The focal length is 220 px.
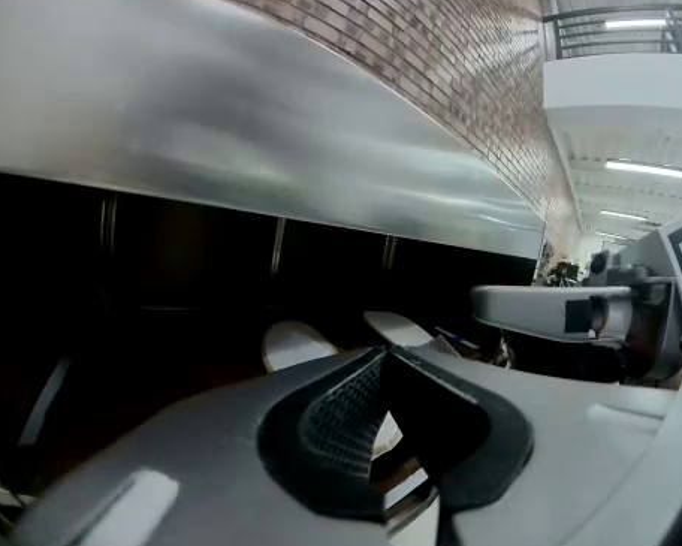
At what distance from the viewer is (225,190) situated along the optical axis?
0.078 m

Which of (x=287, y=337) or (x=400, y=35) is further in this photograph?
(x=400, y=35)

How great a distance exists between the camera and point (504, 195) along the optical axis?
19.2 centimetres

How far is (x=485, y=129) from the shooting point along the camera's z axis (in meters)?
0.946

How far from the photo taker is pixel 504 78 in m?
0.915

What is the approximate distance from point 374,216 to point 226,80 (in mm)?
90

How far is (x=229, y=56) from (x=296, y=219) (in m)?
0.070

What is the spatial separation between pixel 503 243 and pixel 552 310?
6.31 inches

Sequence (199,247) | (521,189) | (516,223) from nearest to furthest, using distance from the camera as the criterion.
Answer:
1. (516,223)
2. (199,247)
3. (521,189)

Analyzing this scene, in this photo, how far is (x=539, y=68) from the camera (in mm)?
1126

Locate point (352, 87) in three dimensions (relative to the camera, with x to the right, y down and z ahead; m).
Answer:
(0.002, -0.084, 0.083)

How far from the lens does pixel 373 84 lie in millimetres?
87

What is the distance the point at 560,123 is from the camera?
1.390 meters

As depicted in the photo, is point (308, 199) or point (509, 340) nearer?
point (308, 199)

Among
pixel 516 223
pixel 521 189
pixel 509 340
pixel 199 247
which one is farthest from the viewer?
pixel 521 189

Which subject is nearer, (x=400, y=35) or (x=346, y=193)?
(x=346, y=193)

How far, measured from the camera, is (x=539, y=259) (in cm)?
35.0

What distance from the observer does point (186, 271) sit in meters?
0.449

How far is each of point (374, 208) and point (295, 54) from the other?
8.1 cm

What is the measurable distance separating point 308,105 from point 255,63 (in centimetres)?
2.7

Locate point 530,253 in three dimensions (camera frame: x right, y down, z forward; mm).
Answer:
(327, -25, 310)

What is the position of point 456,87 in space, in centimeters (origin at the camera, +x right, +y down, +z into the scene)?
(51.8, -86.6, 75.2)

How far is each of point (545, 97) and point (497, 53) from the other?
1.191m
